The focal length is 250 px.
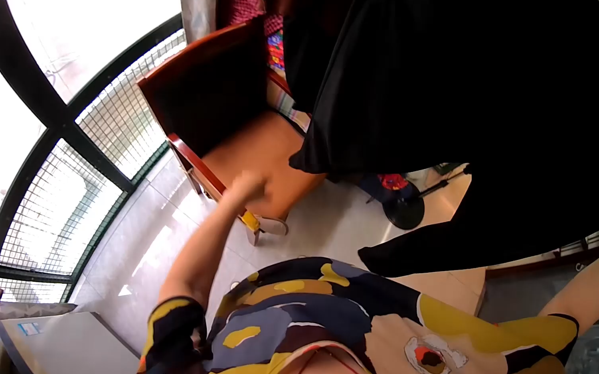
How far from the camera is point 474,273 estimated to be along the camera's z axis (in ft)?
5.17

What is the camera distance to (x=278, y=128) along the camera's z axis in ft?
3.73

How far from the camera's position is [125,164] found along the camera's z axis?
111.9 centimetres

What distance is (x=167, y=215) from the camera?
1437 mm

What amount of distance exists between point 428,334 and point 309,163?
477 mm

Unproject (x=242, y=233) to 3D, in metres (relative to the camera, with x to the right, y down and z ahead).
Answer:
(-0.315, 0.252, 1.319)

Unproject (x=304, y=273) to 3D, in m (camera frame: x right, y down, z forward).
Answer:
(0.012, 0.194, 0.531)

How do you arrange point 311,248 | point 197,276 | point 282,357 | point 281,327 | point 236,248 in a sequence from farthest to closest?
point 311,248 → point 236,248 → point 197,276 → point 281,327 → point 282,357

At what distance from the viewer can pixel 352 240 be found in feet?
4.94

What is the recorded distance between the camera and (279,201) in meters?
1.02

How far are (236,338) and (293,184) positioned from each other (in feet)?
2.74

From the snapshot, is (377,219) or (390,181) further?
(377,219)

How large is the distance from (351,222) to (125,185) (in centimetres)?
143.7

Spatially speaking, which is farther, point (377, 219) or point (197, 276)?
point (377, 219)

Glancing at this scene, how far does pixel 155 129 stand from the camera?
1207mm

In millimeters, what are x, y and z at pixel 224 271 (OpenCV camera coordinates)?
(-446, 492, 1339)

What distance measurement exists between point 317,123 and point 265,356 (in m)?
0.40

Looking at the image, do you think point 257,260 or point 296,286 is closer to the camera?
point 296,286

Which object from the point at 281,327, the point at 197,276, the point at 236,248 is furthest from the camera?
the point at 236,248

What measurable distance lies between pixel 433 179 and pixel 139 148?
6.782 ft

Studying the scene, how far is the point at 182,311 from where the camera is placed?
0.885ft

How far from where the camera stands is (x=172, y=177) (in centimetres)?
142.2

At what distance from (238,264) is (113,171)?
892 mm
